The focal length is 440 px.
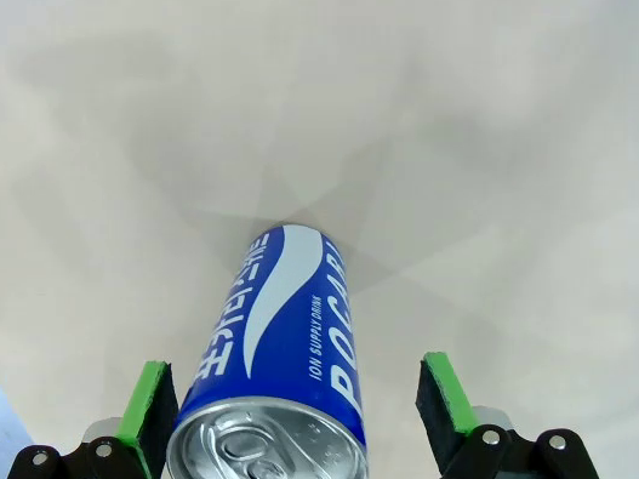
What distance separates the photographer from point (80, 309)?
229mm

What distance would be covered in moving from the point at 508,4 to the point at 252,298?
17.7 centimetres

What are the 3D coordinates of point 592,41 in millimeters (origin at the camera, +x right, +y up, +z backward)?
(142, 102, -180)

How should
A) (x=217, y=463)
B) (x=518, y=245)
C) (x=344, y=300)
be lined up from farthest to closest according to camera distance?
(x=518, y=245) > (x=344, y=300) > (x=217, y=463)

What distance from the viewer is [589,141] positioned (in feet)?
0.65

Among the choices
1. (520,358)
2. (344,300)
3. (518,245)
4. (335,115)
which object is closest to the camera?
(344,300)

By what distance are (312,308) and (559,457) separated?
0.283 feet

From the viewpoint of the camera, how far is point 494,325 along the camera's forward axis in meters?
0.23

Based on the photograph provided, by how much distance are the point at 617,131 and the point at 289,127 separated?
176 millimetres

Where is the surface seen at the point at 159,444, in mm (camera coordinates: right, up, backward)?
(-44, -57, -108)

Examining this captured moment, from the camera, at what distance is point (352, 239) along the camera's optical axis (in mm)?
215

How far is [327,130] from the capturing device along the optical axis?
0.650ft

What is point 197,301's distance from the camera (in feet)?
0.74

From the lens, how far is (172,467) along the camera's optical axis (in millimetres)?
103

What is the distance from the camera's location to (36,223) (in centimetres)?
21.2

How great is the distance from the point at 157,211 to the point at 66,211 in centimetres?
5.5

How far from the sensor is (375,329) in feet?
0.76

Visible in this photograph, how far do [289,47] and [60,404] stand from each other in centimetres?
27.1

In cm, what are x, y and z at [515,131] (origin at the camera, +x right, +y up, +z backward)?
(9.7, 5.3, -19.7)

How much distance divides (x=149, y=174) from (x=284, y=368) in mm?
138

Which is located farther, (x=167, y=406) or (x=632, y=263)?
(x=632, y=263)

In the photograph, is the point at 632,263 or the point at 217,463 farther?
the point at 632,263

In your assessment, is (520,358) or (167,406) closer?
(167,406)
